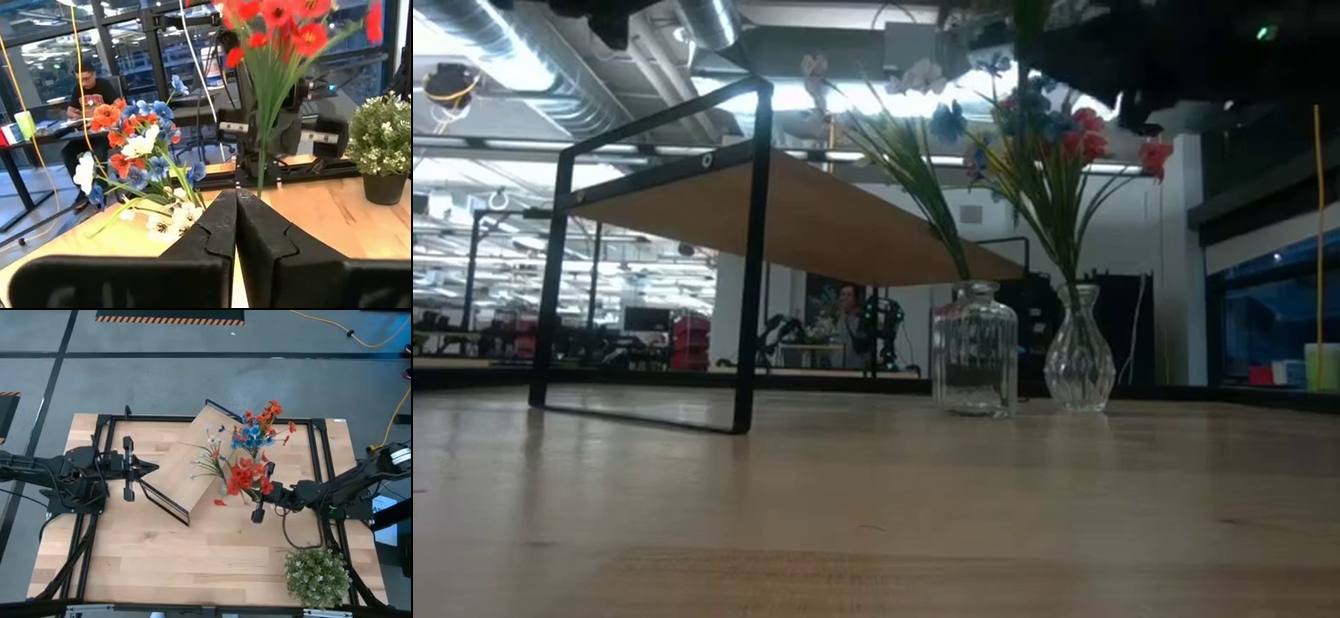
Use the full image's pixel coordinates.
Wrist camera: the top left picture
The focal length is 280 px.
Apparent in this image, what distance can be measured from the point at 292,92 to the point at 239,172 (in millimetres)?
425

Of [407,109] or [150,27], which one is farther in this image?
[150,27]

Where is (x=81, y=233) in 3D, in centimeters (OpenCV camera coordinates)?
(-18.4, 11.8, 40.6)

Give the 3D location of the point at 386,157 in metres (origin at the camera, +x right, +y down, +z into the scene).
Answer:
(0.323, 0.007, 0.495)

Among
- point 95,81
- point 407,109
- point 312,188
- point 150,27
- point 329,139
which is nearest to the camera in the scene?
point 329,139

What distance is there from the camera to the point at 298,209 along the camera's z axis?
62.5cm

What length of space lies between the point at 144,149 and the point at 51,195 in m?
2.974

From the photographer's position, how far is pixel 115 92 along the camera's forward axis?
9.202ft

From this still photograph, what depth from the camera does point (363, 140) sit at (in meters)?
0.539

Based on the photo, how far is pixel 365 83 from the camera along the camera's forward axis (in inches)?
127.85

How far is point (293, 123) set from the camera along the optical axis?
385 millimetres

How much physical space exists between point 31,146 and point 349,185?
2156 millimetres

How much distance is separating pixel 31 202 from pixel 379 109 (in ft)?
10.072

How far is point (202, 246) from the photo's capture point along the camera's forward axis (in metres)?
0.063

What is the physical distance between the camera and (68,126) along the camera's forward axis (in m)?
2.154

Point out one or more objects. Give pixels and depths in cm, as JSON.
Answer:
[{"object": "person", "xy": [92, 85], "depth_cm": 275.1}]

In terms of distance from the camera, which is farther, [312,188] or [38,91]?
[38,91]

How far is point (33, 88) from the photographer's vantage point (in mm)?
3418
